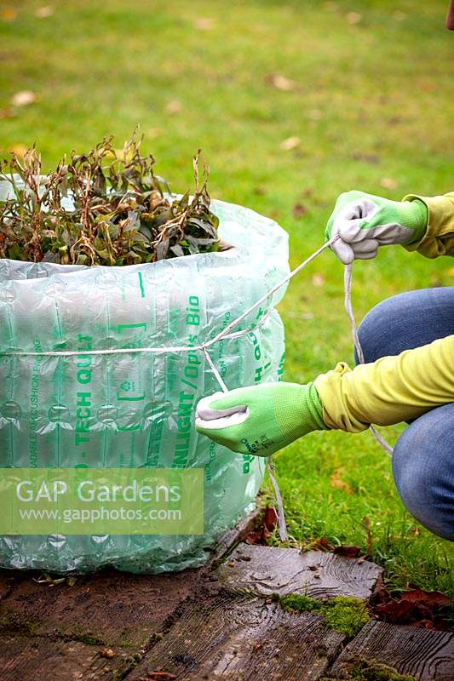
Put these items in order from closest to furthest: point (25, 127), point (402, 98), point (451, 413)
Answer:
point (451, 413) < point (25, 127) < point (402, 98)

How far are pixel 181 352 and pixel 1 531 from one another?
1.75ft

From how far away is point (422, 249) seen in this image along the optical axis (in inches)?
130

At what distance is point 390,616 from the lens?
10.1 ft

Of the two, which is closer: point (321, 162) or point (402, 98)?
point (321, 162)

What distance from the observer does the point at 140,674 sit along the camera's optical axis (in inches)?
107

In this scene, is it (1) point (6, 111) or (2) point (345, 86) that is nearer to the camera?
(1) point (6, 111)

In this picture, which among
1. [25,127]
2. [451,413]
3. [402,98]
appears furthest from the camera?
[402,98]

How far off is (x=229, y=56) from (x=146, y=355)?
7.80m

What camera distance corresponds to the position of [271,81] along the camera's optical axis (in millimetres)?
9910

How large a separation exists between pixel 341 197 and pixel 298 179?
4476 mm

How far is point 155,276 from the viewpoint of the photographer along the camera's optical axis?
2.94 meters

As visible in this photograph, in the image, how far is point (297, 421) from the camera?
8.98 ft

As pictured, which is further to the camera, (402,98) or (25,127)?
(402,98)

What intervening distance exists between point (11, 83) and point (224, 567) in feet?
20.4

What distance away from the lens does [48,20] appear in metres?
11.2

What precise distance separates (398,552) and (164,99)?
5998 millimetres

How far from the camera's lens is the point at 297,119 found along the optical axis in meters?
9.01

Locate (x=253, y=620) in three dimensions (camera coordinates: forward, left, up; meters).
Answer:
(3.03, -0.05, -0.55)

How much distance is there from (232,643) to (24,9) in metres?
9.21

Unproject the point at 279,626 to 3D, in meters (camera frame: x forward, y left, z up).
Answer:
(3.00, -0.10, -0.56)

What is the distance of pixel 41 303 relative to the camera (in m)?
2.81

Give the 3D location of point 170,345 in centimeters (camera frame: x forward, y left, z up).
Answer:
(297, 11, -1)
